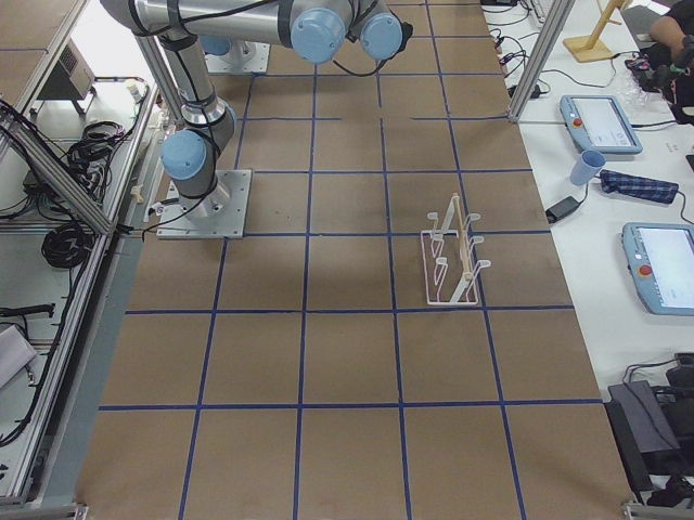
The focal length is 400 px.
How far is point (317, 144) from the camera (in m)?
1.361
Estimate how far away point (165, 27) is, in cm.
69.1
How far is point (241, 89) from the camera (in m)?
1.500
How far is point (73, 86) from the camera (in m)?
2.206
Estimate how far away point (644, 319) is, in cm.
112.3
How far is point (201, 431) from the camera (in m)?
0.920
